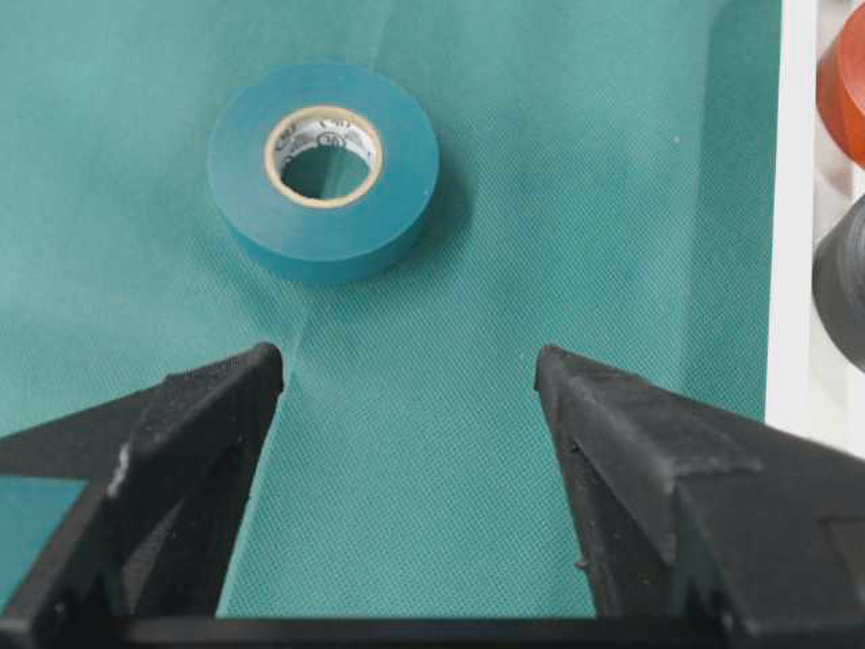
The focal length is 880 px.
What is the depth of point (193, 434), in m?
0.109
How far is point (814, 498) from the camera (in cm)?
8.4
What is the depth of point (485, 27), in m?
0.317
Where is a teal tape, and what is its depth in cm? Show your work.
Pixel: (314, 239)
Opposite edges: (208, 173), (437, 173)
Span in the image = 437 − 208 = 229 px
Actual span ≈ 7.1 cm
Distance = focal length × actual span ÷ span in the image = 880 × 7.1 ÷ 229 = 27.3 cm
